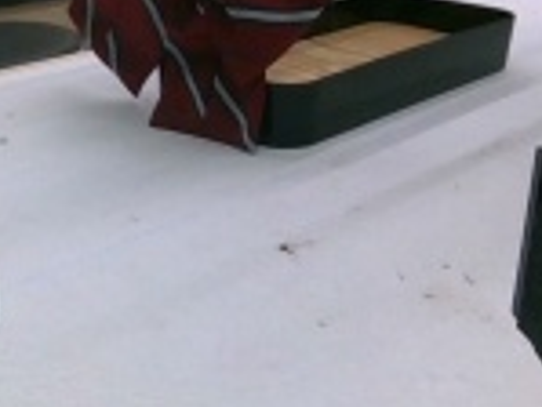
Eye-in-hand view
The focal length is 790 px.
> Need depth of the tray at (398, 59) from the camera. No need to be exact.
15 inches.
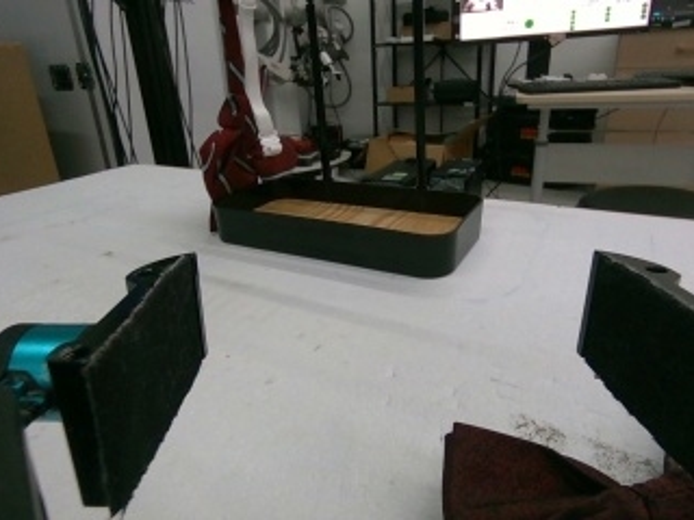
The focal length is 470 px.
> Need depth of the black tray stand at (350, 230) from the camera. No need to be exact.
12 inches.
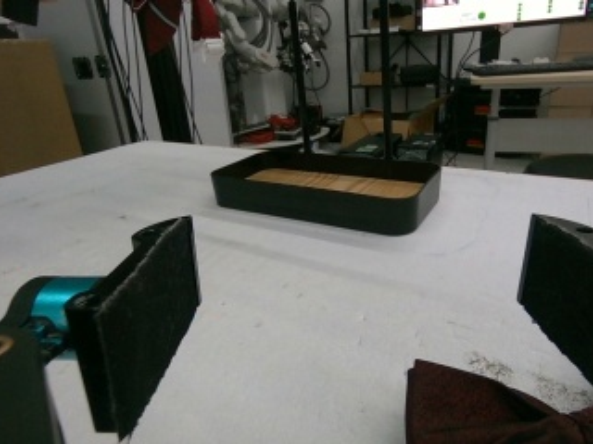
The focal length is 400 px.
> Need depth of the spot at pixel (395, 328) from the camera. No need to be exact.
8 inches.
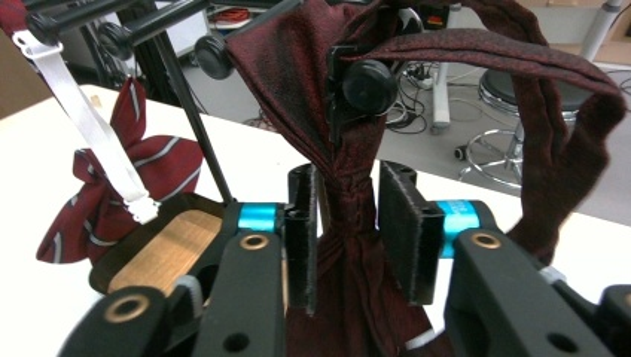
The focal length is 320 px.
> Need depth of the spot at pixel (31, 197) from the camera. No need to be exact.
13 inches.
